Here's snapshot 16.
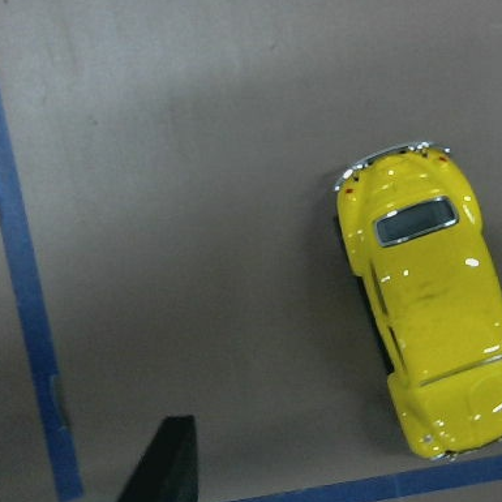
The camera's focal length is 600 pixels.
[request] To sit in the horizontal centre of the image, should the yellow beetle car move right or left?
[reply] left
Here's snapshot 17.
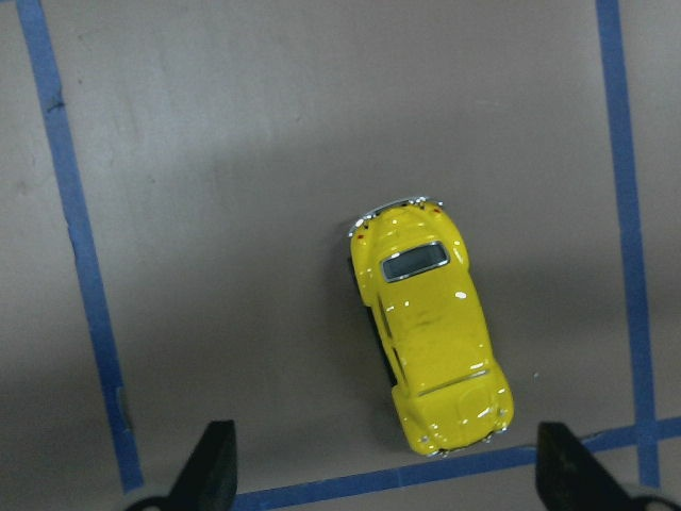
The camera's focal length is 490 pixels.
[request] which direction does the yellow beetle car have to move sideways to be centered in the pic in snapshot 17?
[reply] left
